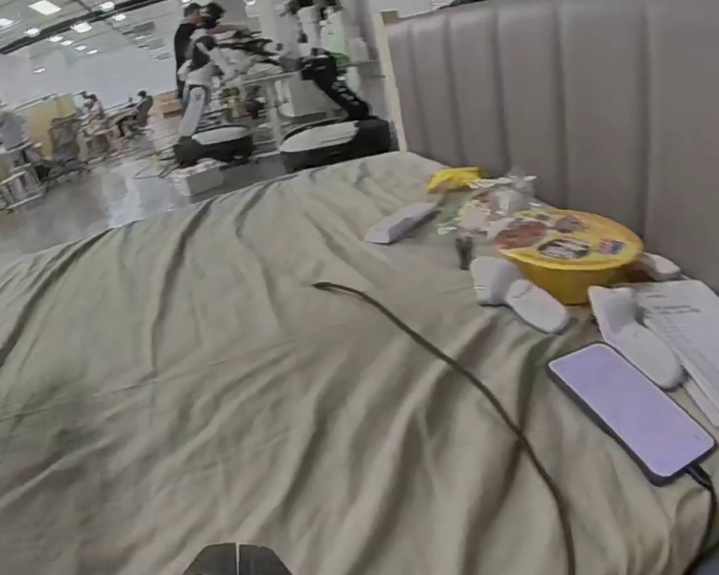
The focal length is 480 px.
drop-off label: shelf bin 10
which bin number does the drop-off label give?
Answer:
The label gives bin 10.
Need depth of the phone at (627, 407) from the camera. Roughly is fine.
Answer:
37 centimetres.
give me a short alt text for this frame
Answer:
A bed with a green-beige sheet and assorted items on it, with robots and people in the room behind.
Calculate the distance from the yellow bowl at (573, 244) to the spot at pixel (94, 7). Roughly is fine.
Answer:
839 centimetres.
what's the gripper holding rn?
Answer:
Nothing that I can see.
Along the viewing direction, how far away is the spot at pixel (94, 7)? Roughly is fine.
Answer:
614 centimetres.
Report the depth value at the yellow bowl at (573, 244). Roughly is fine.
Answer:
55 centimetres.
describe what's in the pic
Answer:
A rumpled sheet has a dark cable, a phone, white socks, a yellow tub and some packaging on it, next to a grey padded headboard, with a workspace in the background.
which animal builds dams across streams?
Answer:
Beavers build dams across streams.
